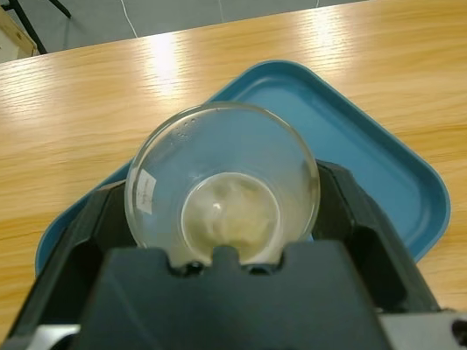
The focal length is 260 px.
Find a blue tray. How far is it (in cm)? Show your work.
Pixel: (371, 142)
Edges: (243, 73), (445, 228)
Size in pixels = sqrt((445 - 243)^2 + (228 - 73)^2) = 255 px
True size ≈ 16.9 cm
Distance = focal length * true size / size in pixels = 260 * 16.9 / 255 = 17.2 cm
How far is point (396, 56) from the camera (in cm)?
20.6
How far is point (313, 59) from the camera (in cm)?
21.2
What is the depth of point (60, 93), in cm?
22.6
